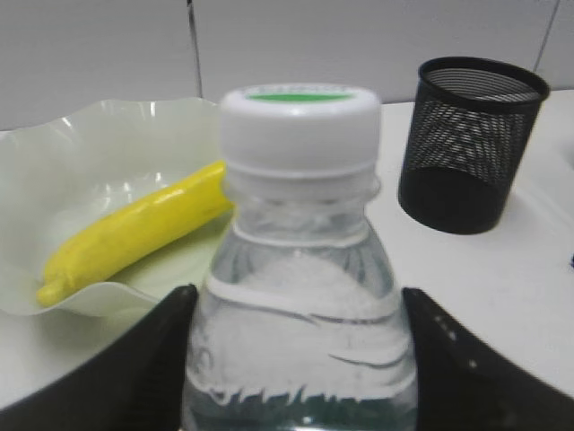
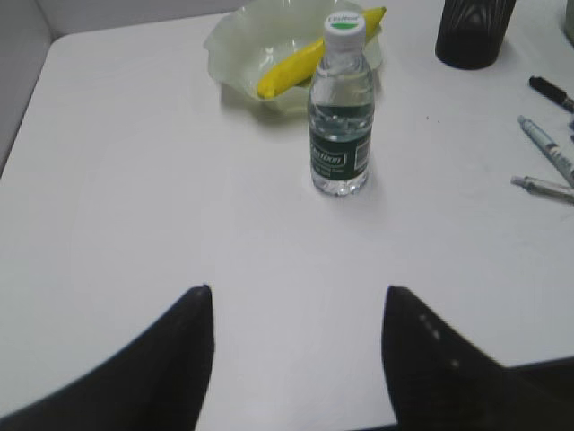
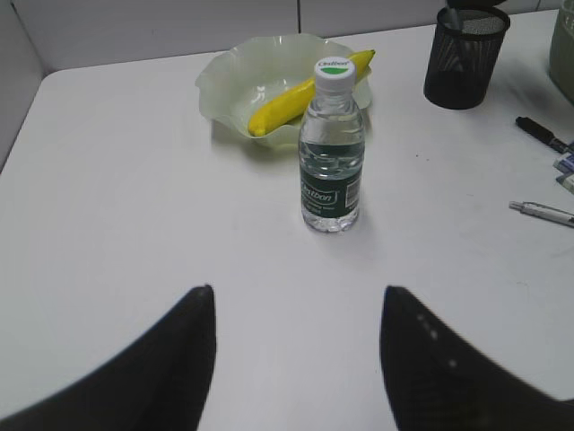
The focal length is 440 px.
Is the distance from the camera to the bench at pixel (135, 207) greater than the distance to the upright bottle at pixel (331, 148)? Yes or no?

yes

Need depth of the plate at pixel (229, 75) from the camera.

About 0.586 m.

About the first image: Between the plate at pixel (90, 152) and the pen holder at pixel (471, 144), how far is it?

Around 0.272 m, point to point.

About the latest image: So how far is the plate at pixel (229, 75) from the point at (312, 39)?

Close to 0.123 m.

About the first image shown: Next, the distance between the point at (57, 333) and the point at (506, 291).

That's roughly 0.264 m.

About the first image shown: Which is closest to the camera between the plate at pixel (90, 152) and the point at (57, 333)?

The point at (57, 333) is the nearer one.

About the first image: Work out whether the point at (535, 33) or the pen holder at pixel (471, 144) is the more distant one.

The point at (535, 33) lies farther out.

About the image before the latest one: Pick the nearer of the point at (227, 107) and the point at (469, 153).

Looks like the point at (469, 153).

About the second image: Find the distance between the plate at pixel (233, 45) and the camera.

Around 0.573 m.

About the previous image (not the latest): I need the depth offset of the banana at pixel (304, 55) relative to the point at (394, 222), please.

The banana at pixel (304, 55) is 0.114 m farther back.

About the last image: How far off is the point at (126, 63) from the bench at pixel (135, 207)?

About 0.318 m, straight-line.

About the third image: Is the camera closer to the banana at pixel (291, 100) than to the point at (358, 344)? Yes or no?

no

